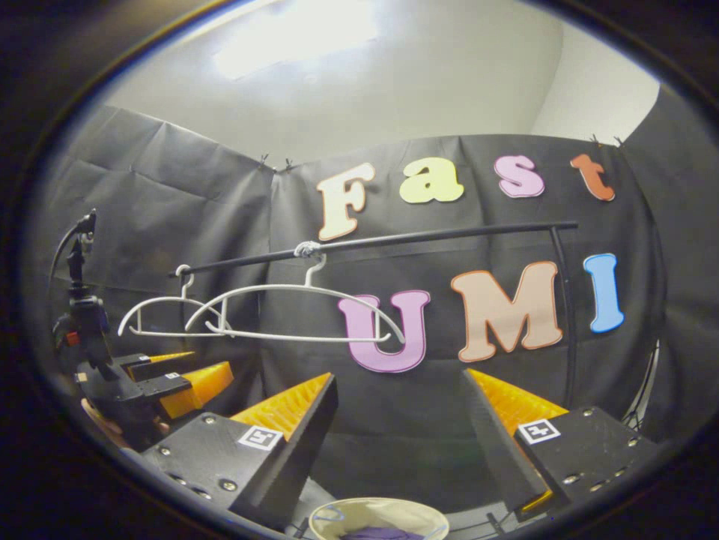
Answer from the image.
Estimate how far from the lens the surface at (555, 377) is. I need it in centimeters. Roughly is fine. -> 45 cm
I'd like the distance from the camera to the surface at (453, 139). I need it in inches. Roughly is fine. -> 33 in
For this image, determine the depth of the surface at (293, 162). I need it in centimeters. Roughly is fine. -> 114 cm
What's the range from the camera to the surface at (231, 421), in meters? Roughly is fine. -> 0.07 m
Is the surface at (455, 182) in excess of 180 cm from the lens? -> Nope
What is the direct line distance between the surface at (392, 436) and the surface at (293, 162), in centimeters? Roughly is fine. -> 145 cm
